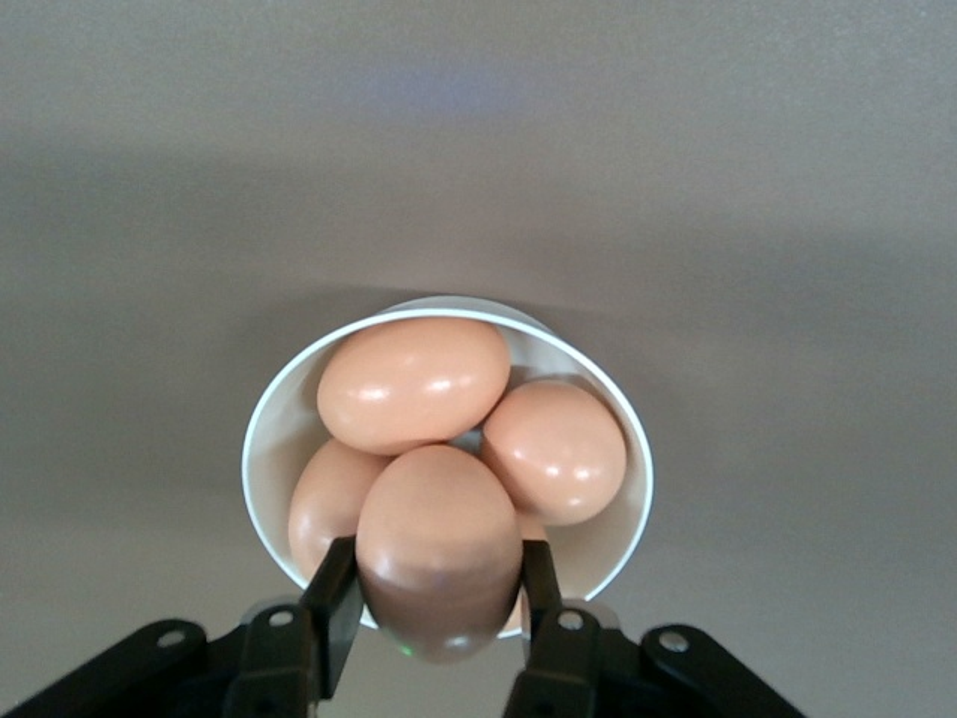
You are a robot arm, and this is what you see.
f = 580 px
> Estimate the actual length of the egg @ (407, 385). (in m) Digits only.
0.057
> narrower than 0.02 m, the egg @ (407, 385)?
no
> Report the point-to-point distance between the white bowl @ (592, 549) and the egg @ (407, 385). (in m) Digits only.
0.081
